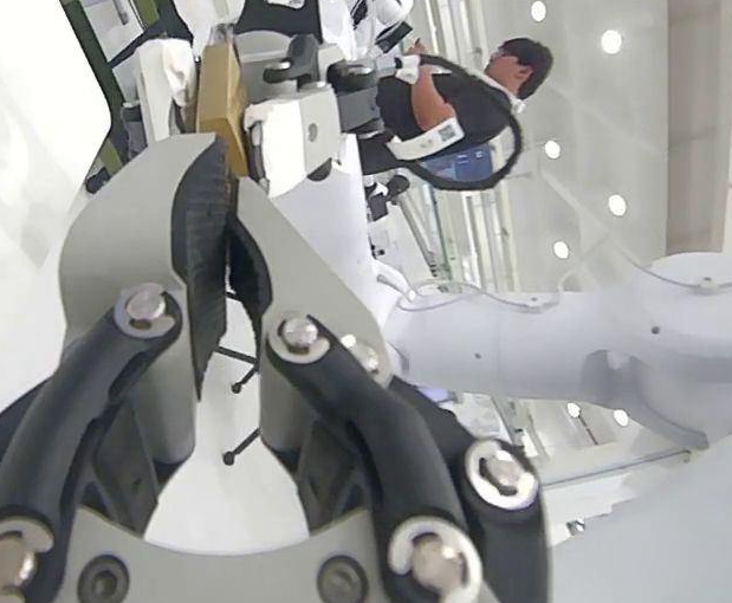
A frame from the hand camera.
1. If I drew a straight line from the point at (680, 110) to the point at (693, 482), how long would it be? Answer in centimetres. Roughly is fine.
465 centimetres.
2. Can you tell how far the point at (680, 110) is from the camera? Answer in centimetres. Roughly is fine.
425 centimetres.
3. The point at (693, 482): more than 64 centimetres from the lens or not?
Nope.
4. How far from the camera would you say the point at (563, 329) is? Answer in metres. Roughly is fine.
0.48 metres.
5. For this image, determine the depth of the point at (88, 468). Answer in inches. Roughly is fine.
3 inches.
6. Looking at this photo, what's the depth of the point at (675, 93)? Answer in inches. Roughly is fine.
166 inches.
